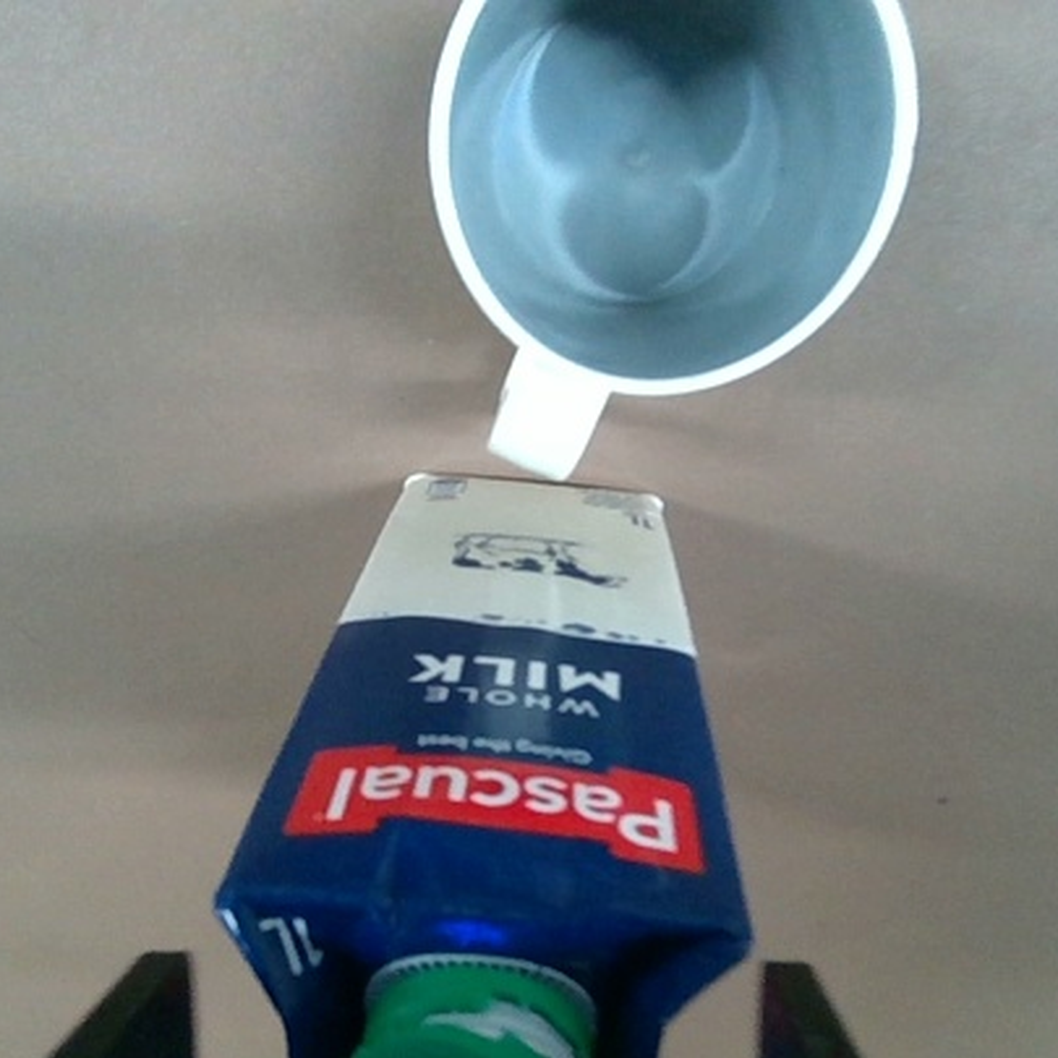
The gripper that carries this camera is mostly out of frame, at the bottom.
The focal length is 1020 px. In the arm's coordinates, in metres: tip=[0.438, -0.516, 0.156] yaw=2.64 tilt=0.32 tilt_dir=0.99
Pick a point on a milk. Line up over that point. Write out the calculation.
Milk: pixel (505, 785)
Going straight down, the gripper lands at: (477, 1021)
Gap right in the image ≈ 0.007 m
Gap up in the image ≈ 0.047 m
Image right, in the arm's axes = (cos(yaw), sin(yaw)) = (cos(2.64), sin(2.64)) = (-0.877, 0.481)
Image up, in the arm's axes = (-sin(yaw), cos(yaw)) = (-0.481, -0.877)
Move = gap right × image right + gap up × image up = 0.007 × (-0.877, 0.481) + 0.047 × (-0.481, -0.877) = (-0.029, -0.038) m
New position = tip + move = (0.438, -0.516) + (-0.029, -0.038) = (0.409, -0.554) m
Length of the move = √((-0.029)² + (-0.038)²) = 0.048 m
Lined up before moving (within 0.02 m)? 0.048 ≥ 0.02, so no
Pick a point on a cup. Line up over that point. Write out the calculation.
Cup: pixel (670, 184)
Going straight down, the gripper lands at: (477, 1021)
Gap right in the image ≈ 0.043 m
Gap up in the image ≈ 0.126 m
Image right, in the arm's axes = (cos(yaw), sin(yaw)) = (cos(2.64), sin(2.64)) = (-0.877, 0.481)
Image up, in the arm's axes = (-sin(yaw), cos(yaw)) = (-0.481, -0.877)
Move = gap right × image right + gap up × image up = 0.043 × (-0.877, 0.481) + 0.126 × (-0.481, -0.877) = (-0.098, -0.090) m
New position = tip + move = (0.438, -0.516) + (-0.098, -0.090) = (0.340, -0.606) m
Length of the move = √((-0.098)² + (-0.090)²) = 0.133 m
Lined up before moving (within 0.02 m)? 0.133 ≥ 0.02, so no
